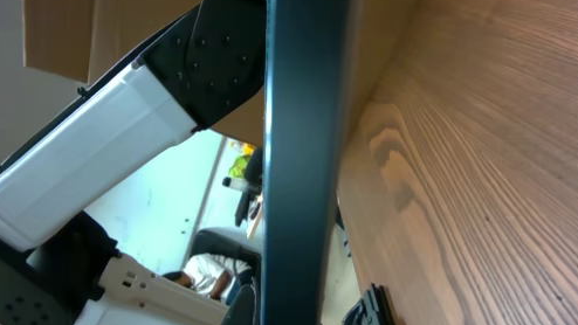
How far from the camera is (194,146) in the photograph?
2.462 m

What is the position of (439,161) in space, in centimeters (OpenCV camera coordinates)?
(19.6, -0.1, 50.2)

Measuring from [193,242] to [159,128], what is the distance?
2.720 meters

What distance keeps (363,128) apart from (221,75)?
61.8cm

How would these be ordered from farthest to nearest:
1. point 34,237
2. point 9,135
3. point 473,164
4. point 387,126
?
point 9,135 → point 387,126 → point 473,164 → point 34,237

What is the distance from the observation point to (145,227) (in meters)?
2.755

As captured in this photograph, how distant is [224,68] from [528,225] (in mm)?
303

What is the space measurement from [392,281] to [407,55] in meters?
0.402

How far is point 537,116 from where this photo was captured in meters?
0.370

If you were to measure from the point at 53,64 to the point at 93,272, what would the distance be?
66.5cm

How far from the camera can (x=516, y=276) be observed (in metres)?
0.340

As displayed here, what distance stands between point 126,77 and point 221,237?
267.3 cm

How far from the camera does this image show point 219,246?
9.160 feet

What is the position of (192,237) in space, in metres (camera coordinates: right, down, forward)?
(-0.722, 0.564, 2.811)

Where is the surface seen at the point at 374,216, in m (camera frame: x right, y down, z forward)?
(0.141, 0.089, 0.629)

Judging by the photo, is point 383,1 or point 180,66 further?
point 383,1

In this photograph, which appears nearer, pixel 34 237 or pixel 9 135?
pixel 34 237

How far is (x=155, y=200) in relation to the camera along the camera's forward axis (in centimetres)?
266.0

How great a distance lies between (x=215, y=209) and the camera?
8.885 ft

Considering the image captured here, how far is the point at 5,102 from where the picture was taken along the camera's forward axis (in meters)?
2.278

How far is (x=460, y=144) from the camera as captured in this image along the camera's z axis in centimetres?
47.0

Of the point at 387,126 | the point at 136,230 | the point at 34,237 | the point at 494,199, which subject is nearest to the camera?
the point at 34,237

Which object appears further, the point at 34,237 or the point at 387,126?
the point at 387,126
